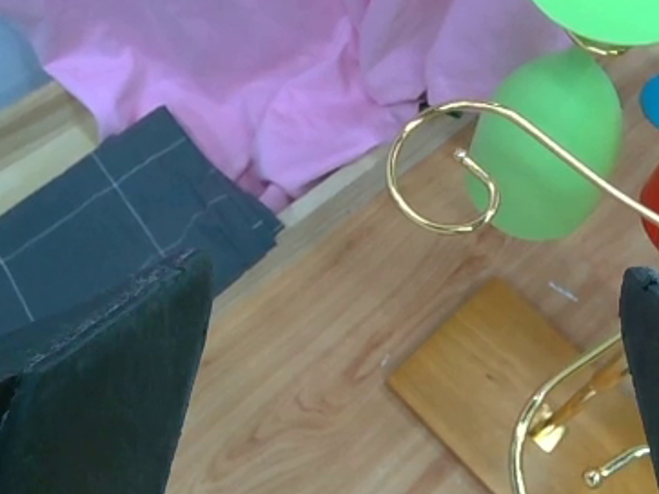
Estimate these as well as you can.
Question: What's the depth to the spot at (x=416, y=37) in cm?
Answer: 48.6 cm.

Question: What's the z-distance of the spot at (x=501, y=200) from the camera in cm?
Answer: 38.0 cm.

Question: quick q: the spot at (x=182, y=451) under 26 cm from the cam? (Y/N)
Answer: N.

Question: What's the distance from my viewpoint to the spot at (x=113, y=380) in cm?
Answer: 11.0 cm.

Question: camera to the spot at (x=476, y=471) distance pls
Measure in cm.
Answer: 50.1 cm.

